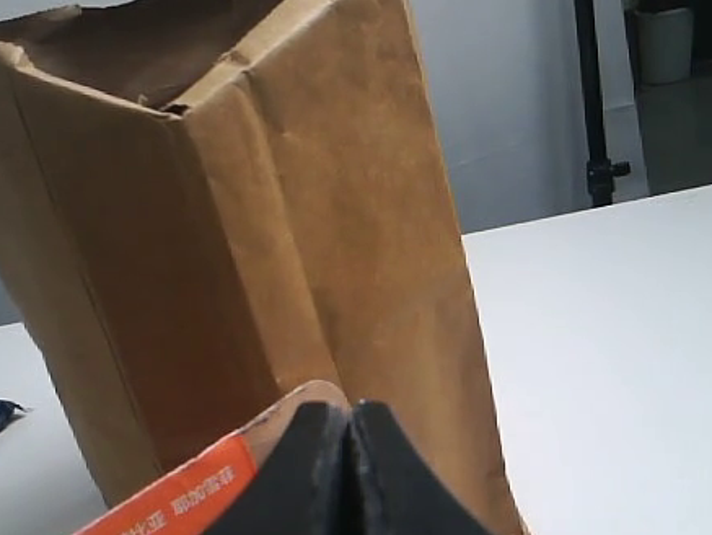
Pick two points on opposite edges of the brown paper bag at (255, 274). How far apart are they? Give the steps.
True size ≈ 16.9 cm
Endpoints: (27, 326), (458, 229)
Apparent size = √((458 - 27)² + (326 - 229)²) = 442 px
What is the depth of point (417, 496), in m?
0.087
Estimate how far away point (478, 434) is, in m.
0.340
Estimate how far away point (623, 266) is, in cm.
58.9
